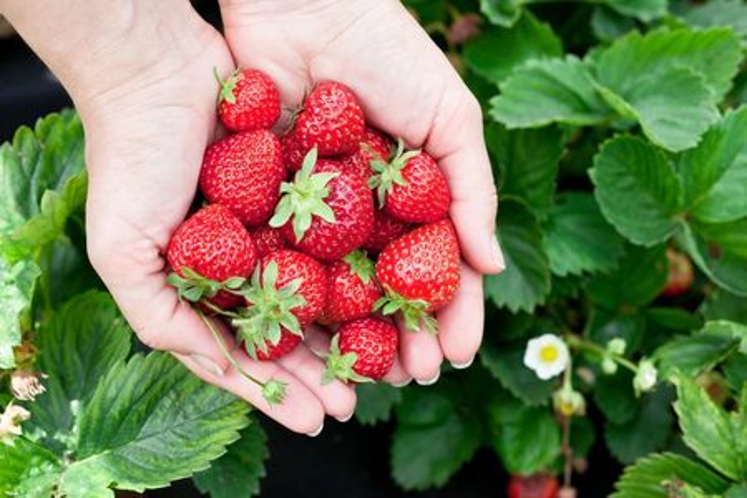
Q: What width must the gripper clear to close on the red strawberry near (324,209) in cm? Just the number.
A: 3.9
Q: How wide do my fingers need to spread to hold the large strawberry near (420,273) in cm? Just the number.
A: 3.4
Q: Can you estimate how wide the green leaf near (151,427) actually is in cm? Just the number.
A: 5.2
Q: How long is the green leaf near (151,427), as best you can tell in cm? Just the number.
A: 7.6
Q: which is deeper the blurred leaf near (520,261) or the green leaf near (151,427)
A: blurred leaf
